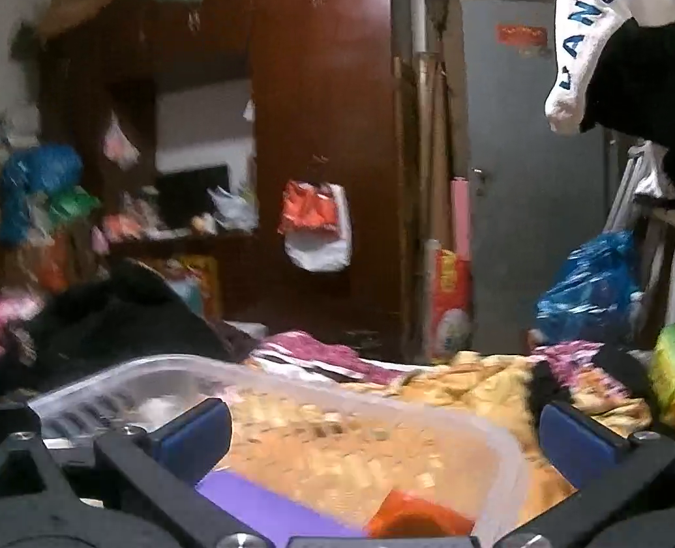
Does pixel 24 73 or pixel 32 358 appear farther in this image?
pixel 24 73

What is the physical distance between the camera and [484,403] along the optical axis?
0.986m

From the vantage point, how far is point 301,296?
2.591m

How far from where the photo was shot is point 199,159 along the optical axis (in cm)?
317.9

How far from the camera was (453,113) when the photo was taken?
8.382ft

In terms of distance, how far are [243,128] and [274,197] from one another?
764 mm

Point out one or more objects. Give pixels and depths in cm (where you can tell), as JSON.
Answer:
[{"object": "orange bottle", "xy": [416, 515]}, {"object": "grey door", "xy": [530, 167], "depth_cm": 238.0}, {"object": "brown wardrobe", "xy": [321, 147], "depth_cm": 241.3}]

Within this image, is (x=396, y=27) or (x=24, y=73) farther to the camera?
(x=24, y=73)

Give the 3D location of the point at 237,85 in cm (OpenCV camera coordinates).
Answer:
(-67.3, -122.2, 297.0)

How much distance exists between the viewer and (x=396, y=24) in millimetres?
2278

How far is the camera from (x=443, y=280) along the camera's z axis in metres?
2.491

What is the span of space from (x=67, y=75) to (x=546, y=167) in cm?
321.5

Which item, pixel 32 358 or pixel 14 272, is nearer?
pixel 32 358

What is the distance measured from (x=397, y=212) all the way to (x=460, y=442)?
7.034 feet

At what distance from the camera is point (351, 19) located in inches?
87.70

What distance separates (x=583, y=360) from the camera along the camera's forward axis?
41.67 inches

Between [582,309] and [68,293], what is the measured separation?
1598 millimetres

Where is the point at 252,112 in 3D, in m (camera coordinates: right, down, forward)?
(-0.472, -0.869, 2.507)
